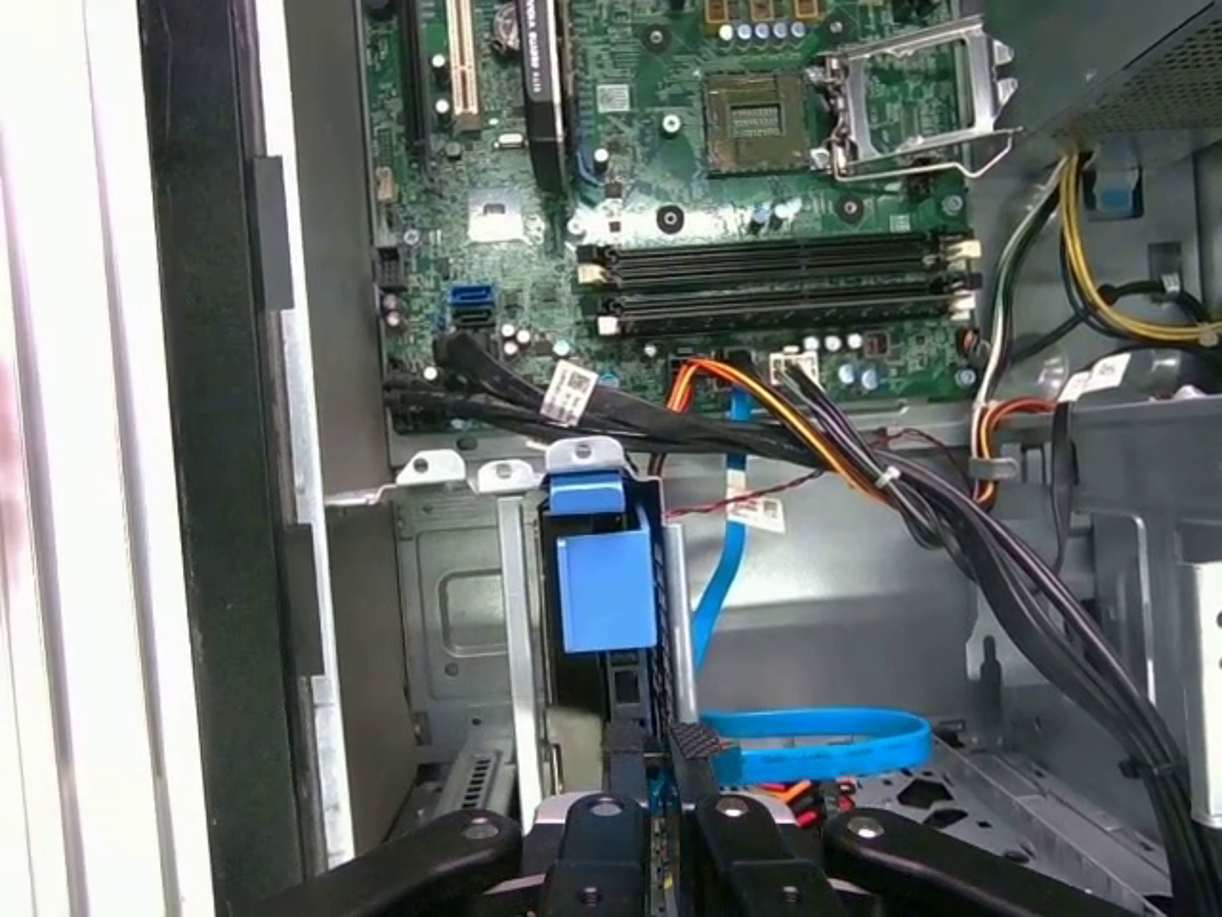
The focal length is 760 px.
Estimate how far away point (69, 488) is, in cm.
32.1
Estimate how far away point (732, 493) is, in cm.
26.5
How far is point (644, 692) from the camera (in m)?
0.176
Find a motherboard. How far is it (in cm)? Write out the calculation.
Pixel: (608, 190)
Edge pixels: (373, 201), (967, 201)
Apparent size = 967 - 373 = 594 px
Actual size ≈ 24.3 cm
Depth = focal length · actual size / apparent size = 760 · 24.3 / 594 = 31.1 cm
